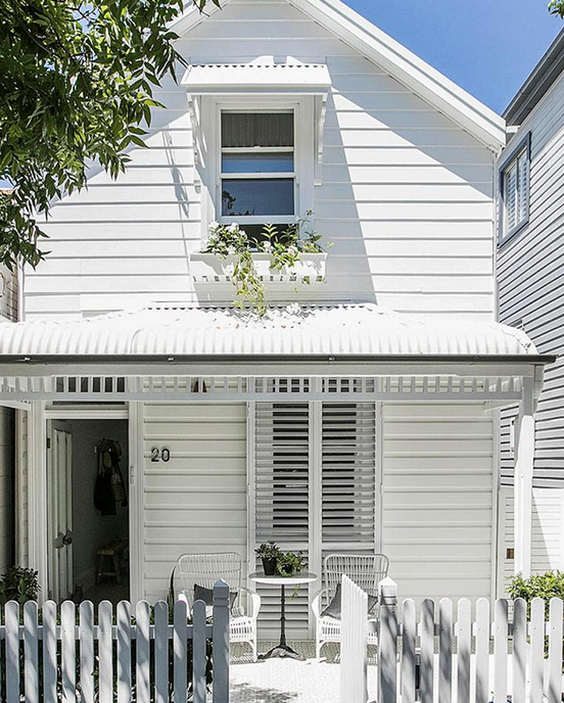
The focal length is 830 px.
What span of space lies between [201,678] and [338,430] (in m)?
4.78

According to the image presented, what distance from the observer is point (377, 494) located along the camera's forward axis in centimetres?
994

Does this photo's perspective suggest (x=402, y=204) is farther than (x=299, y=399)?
Yes

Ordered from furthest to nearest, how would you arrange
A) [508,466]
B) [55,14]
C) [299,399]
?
[508,466] → [299,399] → [55,14]

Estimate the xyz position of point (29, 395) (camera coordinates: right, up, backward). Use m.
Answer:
(-2.53, -0.44, -8.26)

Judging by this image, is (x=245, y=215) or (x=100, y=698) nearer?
(x=100, y=698)

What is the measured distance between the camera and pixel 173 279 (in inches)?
403

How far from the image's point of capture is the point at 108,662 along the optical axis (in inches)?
225

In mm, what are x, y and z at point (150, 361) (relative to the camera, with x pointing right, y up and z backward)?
(-1284, -95, -8077)

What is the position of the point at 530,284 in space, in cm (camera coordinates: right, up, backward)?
(461, 124, -1527)

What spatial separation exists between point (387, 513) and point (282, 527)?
128 centimetres

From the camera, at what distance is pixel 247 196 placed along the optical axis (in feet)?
33.7

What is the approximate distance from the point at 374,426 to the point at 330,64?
4588 millimetres

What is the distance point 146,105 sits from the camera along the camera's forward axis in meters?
5.34

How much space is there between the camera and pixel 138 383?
9.83 meters

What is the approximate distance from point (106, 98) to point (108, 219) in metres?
4.78

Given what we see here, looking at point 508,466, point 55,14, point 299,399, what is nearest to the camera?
point 55,14

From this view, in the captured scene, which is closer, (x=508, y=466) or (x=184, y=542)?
(x=184, y=542)

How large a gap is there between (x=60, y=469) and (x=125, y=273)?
9.44ft

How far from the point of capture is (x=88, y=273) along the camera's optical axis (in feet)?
33.7

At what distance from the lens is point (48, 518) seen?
10.3m

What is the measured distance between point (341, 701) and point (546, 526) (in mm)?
6805

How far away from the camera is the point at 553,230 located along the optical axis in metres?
14.0
